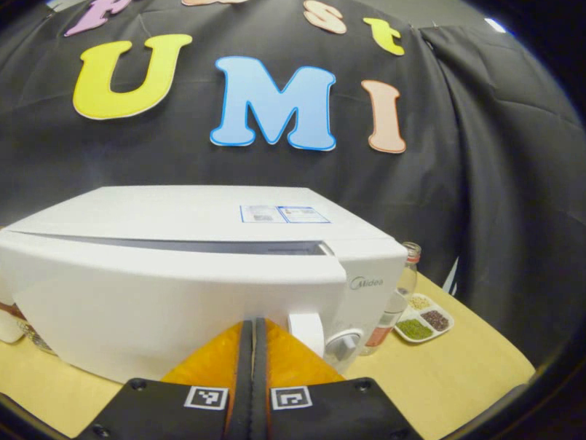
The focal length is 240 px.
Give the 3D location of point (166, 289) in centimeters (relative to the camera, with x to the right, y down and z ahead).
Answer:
(-7.5, 4.8, 11.9)

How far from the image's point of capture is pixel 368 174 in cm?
74.6

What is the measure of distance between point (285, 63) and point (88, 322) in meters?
0.81

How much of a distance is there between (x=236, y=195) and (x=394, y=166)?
645 mm

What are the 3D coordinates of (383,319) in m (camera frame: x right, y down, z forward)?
(0.143, 0.168, 0.304)

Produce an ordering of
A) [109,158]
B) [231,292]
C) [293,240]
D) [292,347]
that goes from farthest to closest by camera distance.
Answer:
[109,158] > [293,240] > [231,292] > [292,347]

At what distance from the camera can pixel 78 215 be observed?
177 millimetres

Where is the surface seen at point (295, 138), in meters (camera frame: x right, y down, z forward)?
(0.012, -0.265, 0.636)

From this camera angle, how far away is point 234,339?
0.369 ft

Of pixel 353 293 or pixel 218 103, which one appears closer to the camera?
pixel 353 293

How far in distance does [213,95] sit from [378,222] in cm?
68.2

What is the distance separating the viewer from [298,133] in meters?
0.64

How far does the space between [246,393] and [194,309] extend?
0.260 ft

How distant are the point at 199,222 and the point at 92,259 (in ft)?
0.36

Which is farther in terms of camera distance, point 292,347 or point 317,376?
point 292,347

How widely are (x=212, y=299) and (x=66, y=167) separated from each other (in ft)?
2.18

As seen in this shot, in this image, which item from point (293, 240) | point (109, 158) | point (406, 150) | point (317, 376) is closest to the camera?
point (317, 376)

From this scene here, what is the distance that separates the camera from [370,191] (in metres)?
0.75

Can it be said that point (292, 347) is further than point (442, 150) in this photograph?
No

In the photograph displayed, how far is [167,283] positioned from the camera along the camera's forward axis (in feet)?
0.39

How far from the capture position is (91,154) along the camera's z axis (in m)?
0.42

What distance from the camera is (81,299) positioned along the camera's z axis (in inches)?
4.26

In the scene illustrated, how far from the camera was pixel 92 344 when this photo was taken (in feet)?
0.41
